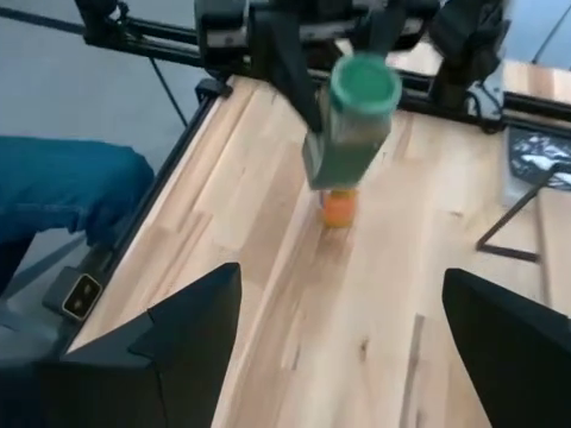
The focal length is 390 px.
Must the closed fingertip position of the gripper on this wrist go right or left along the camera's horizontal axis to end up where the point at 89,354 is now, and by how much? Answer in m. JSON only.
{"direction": "left", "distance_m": 0.047}

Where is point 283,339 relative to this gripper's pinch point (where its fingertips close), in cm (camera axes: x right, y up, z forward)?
(-1.9, -12.2, 32.7)

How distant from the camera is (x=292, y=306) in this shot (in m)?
0.456

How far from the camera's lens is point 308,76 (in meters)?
0.264

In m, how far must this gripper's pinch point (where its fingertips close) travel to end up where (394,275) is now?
0.385

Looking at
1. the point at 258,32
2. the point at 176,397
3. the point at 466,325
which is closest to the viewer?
the point at 176,397

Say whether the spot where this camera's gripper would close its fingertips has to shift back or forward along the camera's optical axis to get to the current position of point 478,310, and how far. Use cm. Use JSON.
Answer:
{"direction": "back", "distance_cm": 2.3}

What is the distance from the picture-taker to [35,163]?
2.178ft

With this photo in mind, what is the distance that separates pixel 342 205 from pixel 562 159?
1.144ft

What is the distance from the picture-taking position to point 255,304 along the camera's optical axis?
457 mm

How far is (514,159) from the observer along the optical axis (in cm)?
53.7

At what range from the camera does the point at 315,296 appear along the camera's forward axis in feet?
1.511

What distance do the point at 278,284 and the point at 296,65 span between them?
279mm

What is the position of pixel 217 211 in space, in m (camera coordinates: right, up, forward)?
(-0.092, 0.004, 0.529)

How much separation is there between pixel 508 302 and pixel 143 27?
2.597ft

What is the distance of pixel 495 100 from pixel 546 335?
621 mm

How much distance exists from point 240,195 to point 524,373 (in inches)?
19.11

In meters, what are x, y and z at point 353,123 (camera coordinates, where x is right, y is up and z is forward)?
(0.042, 0.055, 0.231)

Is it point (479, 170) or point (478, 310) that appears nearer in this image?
point (478, 310)

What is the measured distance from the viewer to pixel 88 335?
446 mm

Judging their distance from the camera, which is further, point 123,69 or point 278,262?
point 123,69

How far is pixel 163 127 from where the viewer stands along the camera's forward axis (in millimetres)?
1605

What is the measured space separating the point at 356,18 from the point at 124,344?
29.6 cm

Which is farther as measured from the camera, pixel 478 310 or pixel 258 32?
pixel 258 32

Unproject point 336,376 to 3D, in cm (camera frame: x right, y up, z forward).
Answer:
(5.5, -17.6, 41.2)

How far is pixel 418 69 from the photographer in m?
0.663

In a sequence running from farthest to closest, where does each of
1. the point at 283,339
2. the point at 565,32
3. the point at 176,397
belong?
the point at 565,32 > the point at 283,339 > the point at 176,397
